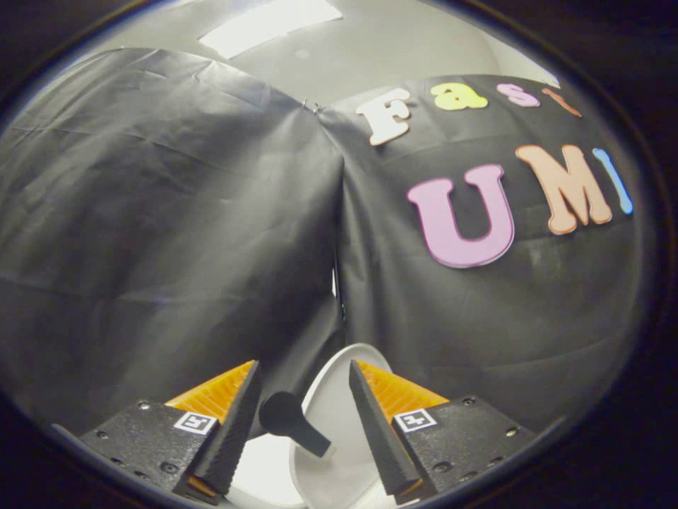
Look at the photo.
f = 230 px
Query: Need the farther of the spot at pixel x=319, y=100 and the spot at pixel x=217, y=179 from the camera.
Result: The spot at pixel x=319, y=100
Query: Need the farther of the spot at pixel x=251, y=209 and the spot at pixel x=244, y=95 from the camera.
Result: The spot at pixel x=244, y=95
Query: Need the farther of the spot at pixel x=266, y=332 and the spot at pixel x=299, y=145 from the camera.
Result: The spot at pixel x=299, y=145
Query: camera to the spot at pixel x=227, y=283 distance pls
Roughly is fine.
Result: 37 centimeters
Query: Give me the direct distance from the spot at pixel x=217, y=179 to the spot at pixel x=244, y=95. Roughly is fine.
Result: 65 centimeters
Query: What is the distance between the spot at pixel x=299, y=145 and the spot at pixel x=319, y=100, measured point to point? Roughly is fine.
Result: 115 centimeters
